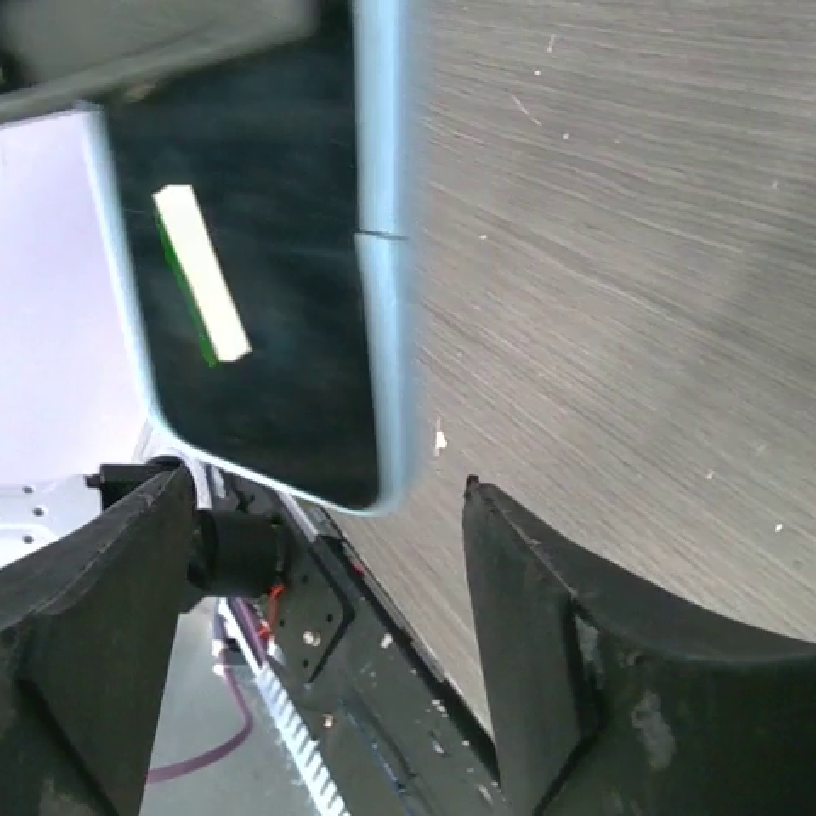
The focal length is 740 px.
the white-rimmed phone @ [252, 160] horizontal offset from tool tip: Left: 0.013 meters.
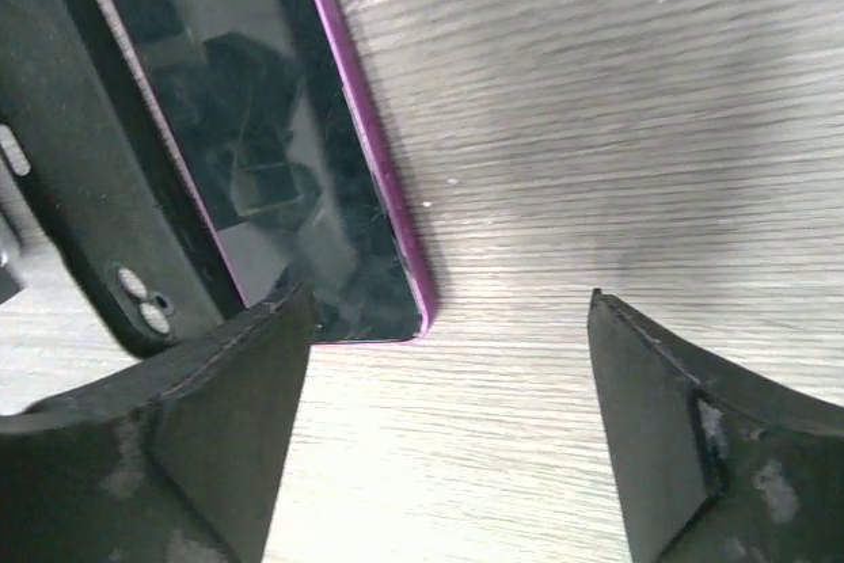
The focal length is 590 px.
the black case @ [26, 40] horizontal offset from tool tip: Left: 0.148 meters.
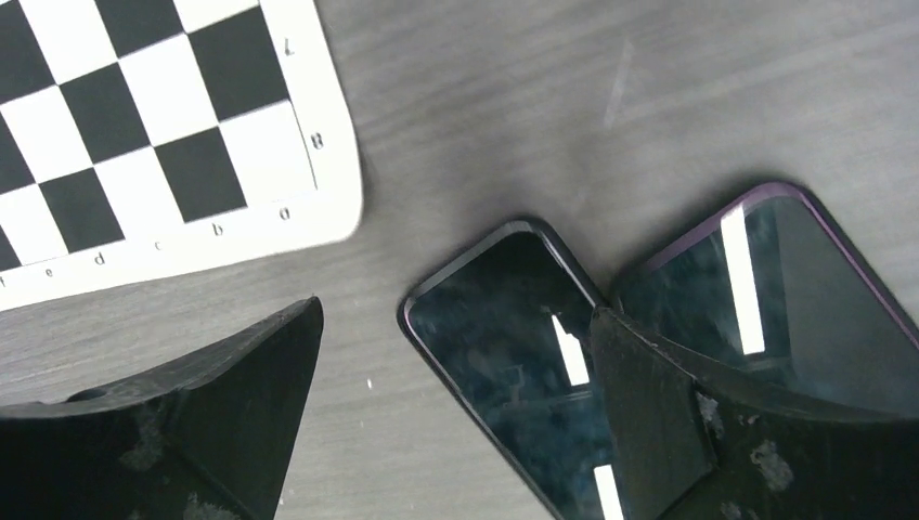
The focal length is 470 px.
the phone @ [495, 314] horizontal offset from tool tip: Right: 0.016 meters.
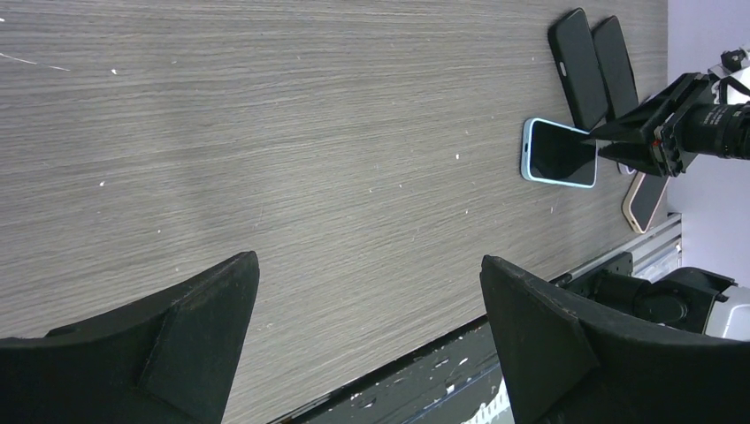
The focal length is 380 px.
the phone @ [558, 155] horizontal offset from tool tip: Right: 0.241 meters.
